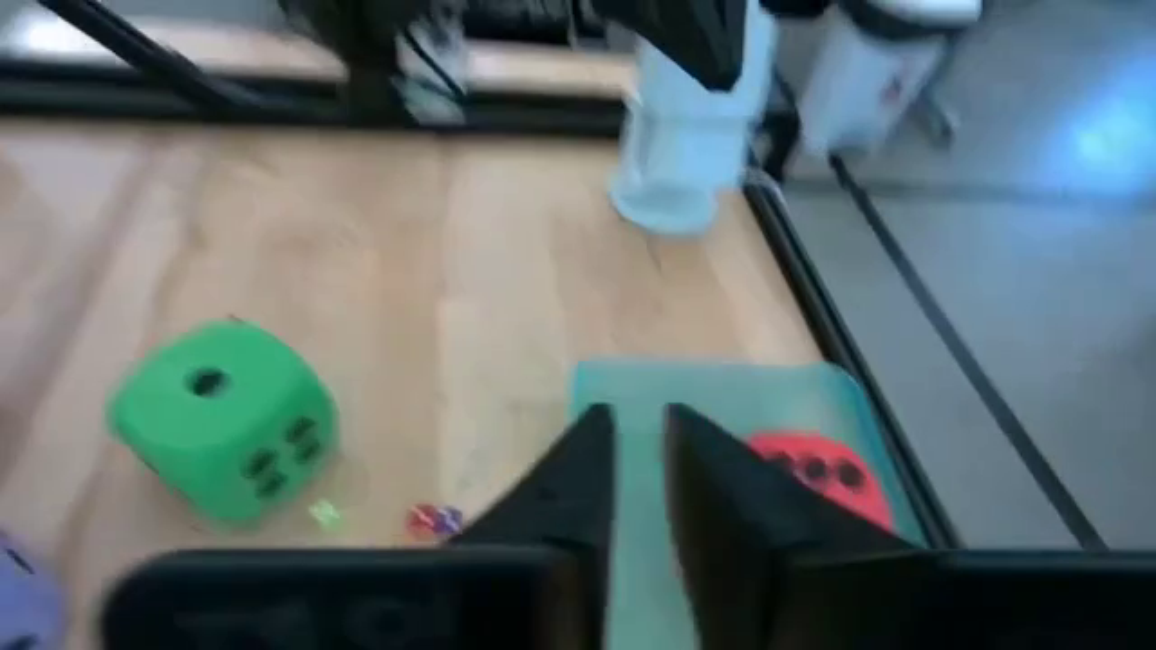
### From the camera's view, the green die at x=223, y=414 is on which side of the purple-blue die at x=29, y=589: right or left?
Right.

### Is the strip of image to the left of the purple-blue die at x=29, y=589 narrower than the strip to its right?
Yes.

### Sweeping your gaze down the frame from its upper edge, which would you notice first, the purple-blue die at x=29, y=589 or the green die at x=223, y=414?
The green die.

